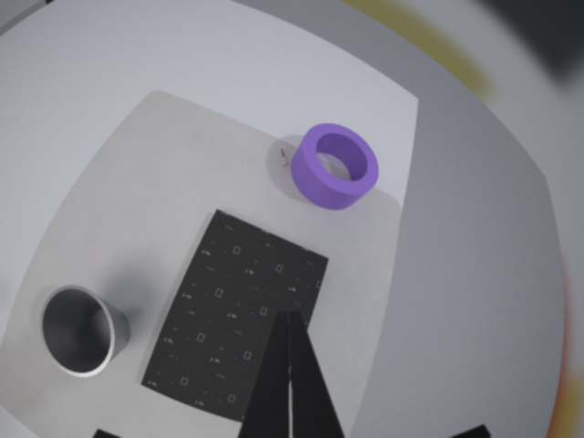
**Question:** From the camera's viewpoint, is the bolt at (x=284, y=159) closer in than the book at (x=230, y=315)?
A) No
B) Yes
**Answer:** A)

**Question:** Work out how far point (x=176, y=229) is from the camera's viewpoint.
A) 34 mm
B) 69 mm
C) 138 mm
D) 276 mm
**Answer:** D)

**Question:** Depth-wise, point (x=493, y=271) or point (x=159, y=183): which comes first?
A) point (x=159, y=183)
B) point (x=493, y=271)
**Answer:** A)

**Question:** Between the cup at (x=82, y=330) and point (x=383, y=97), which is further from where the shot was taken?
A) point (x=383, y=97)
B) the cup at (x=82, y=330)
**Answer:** A)

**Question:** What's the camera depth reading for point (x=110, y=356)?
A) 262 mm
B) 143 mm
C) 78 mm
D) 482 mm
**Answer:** B)

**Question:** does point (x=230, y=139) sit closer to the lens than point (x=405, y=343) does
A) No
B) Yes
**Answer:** B)

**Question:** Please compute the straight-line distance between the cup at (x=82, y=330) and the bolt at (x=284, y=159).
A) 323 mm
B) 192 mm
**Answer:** A)

